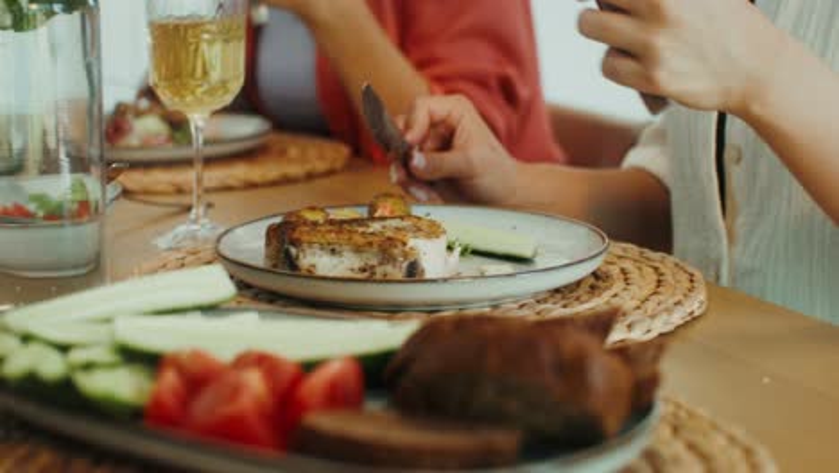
Estimate the physical length of the grilled fish fillet at (363, 248) from the picture.
(A) 21cm
(B) 34cm
(C) 13cm
(C)
Roughly how long would you say the woven round placemat at (617, 282) is?
(A) 23cm
(B) 38cm
(C) 14cm
(D) 9cm
(B)
How much does the plate with food at (411, 253) measure along its longest side?
(A) 44cm
(B) 26cm
(B)
Among the white ceramic plate at (447, 292) and the sliced cucumber at (266, 339), which one is larger lengthwise?
(A) the sliced cucumber
(B) the white ceramic plate
(B)
Range to the plate with food at (411, 253)?
(A) 231cm
(B) 121cm
(C) 64cm
(B)
